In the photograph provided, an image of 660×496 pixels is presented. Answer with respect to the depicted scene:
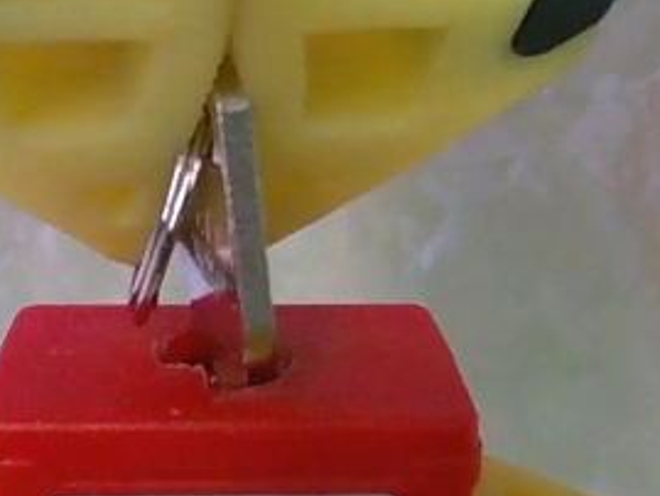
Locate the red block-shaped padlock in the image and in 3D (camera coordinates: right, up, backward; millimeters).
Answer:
[226, 413], at (-8, -12, -73)

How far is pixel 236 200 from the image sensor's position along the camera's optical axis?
0.070 meters

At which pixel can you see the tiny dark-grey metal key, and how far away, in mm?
(249, 222), 71 mm

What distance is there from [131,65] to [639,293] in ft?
0.587

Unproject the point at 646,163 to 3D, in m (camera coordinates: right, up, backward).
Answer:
(0.071, 0.020, -0.228)

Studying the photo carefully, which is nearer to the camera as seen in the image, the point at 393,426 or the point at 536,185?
the point at 393,426

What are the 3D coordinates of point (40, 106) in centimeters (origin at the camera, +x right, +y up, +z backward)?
(-2.1, 1.0, -6.7)

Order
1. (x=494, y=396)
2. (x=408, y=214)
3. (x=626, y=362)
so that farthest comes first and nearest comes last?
(x=408, y=214) → (x=494, y=396) → (x=626, y=362)

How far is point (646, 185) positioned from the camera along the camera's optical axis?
227 millimetres

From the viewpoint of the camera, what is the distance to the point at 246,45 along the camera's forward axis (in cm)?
6.3

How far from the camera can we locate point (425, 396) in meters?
0.077

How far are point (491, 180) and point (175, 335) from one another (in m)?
0.189

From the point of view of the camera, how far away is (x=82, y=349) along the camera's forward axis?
8.0cm

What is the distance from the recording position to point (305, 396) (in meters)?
0.076

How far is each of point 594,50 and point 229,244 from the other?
0.191 metres

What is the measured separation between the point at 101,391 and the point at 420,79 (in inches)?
1.34

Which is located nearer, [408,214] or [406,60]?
[406,60]

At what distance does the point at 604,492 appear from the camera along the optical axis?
0.221 m

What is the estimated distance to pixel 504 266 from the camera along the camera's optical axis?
25.3 cm
